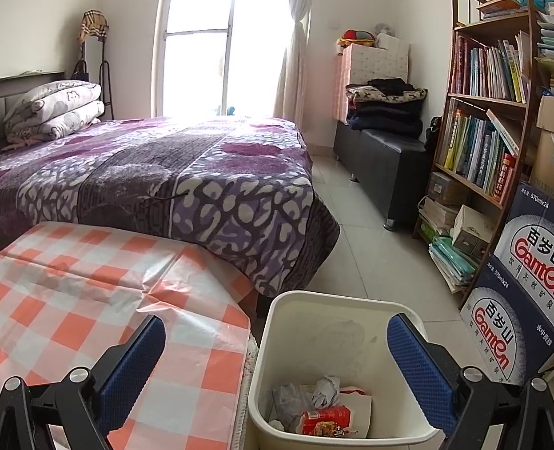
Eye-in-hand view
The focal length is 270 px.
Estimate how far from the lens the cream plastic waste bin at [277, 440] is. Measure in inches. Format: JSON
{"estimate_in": 8.5}
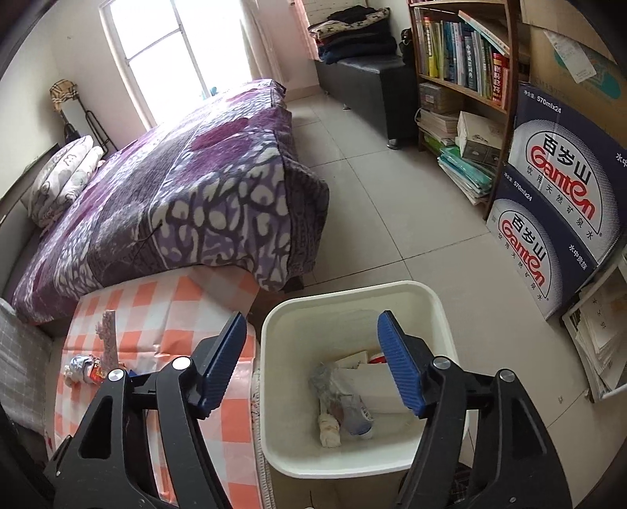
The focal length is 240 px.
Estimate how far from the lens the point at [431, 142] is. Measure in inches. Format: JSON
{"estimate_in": 32.4}
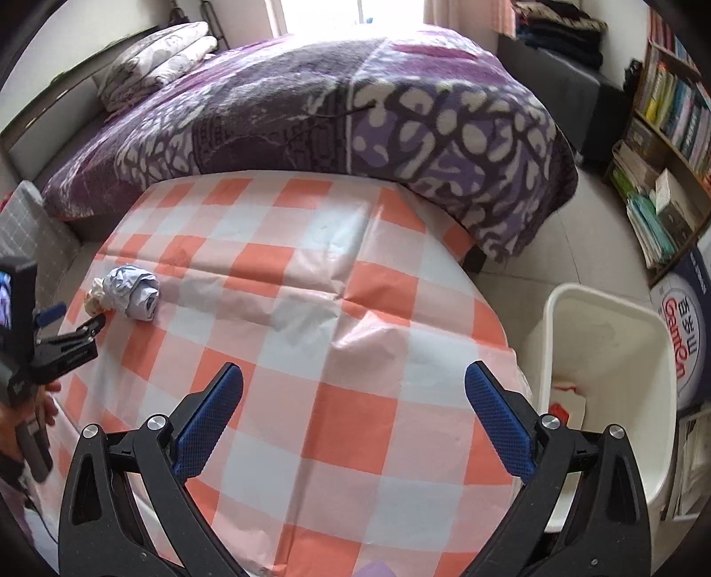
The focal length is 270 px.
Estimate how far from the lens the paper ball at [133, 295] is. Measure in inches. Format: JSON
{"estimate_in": 8.2}
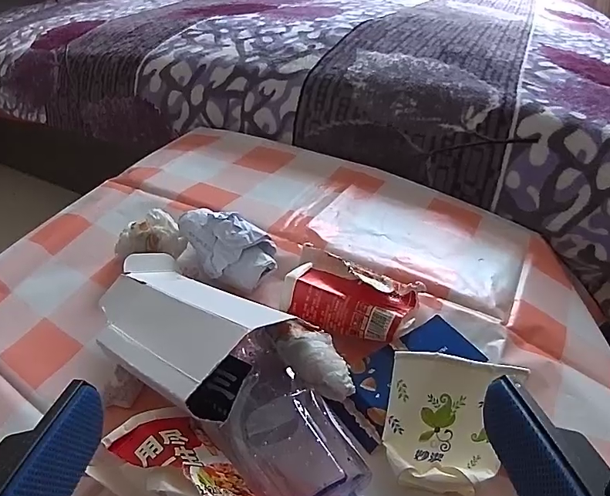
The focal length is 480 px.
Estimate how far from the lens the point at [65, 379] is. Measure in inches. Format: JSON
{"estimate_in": 12.3}
